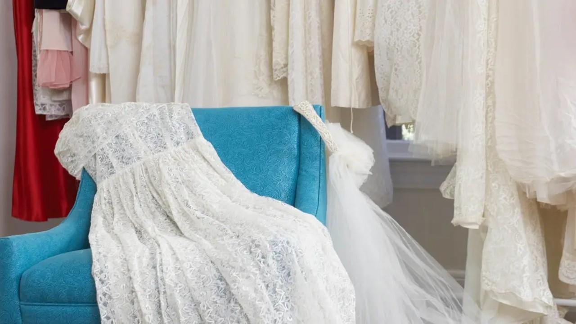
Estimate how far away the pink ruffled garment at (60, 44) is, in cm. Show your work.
Edges: (57, 10), (57, 89)
Real size: about 29.1 cm
Size in the image = 89 - 10 = 79 px
Focal length: about 650 px
Depth = focal length * real size / size in the image = 650 * 29.1 / 79 = 239.4 cm
